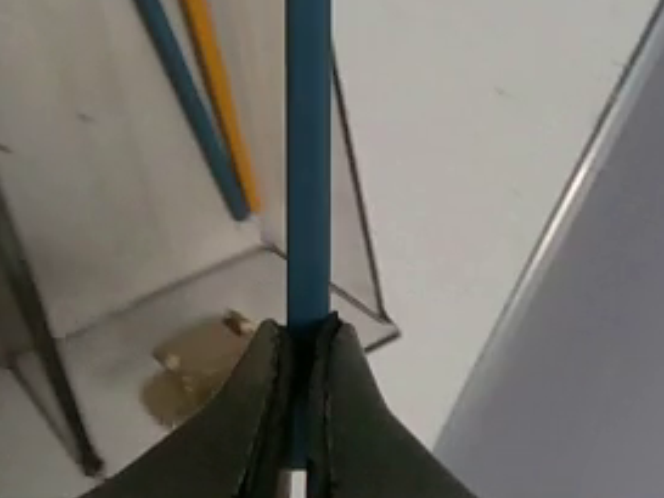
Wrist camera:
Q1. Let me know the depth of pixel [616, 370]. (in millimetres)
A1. around 375mm

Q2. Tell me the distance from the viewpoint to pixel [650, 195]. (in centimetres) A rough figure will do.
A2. around 39cm

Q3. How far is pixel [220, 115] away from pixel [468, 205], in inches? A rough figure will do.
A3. around 4in

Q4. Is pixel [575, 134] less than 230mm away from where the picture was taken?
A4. no

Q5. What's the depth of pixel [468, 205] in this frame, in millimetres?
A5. around 327mm

